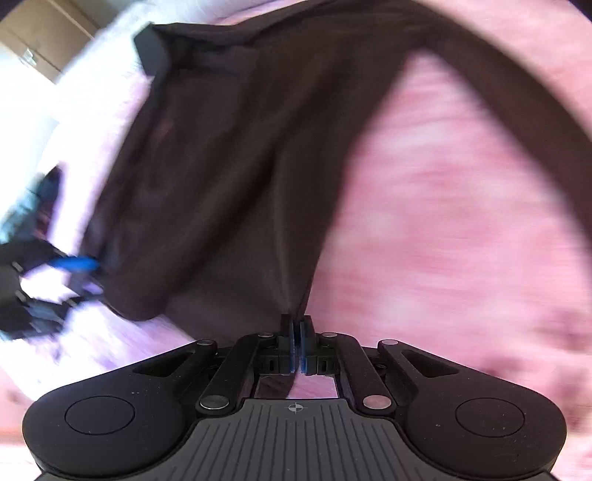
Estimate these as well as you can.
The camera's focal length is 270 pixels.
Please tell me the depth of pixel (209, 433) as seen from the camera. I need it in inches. around 2in
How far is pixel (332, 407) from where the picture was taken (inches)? around 2in
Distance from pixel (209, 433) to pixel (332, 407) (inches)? around 1in
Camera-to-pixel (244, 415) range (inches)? around 2in
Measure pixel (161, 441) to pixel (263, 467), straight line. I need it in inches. around 1in
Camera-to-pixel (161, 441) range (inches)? around 2in
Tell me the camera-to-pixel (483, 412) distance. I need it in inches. around 2in
